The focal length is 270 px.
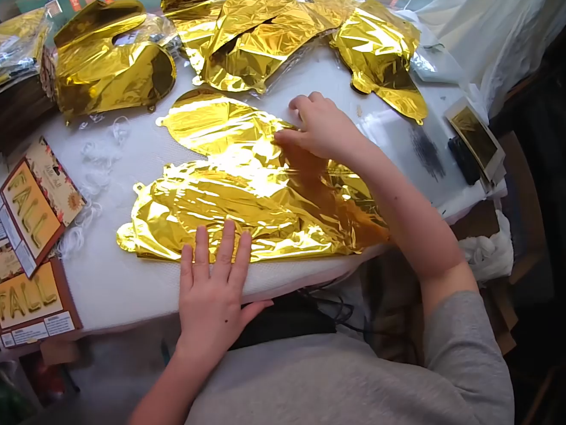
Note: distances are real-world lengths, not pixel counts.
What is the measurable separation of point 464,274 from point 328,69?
1.401 ft

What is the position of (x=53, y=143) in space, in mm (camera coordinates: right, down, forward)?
(-382, -124, 310)

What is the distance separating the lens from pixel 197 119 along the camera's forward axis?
0.375 metres

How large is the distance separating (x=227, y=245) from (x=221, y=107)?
0.217 m

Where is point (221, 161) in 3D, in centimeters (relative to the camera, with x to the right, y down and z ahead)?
(-8.7, -7.4, 36.9)

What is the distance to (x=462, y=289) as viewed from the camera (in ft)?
0.909

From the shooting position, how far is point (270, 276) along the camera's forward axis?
350 millimetres

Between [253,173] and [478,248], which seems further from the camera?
[478,248]

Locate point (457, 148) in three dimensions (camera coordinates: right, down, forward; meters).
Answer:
(0.384, -0.139, 0.471)

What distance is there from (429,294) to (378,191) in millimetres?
159

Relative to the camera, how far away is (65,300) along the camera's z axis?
26.2 centimetres

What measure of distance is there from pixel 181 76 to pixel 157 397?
1.632 feet

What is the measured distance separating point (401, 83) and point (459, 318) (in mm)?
467

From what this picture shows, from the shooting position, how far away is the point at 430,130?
480mm

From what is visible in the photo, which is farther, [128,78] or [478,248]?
[478,248]

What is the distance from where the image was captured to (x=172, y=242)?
1.069 feet

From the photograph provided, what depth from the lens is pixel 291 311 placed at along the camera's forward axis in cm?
47.7

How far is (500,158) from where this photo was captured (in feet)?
1.673

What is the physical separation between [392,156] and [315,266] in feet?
0.803

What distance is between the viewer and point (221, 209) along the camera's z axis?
35.3 centimetres
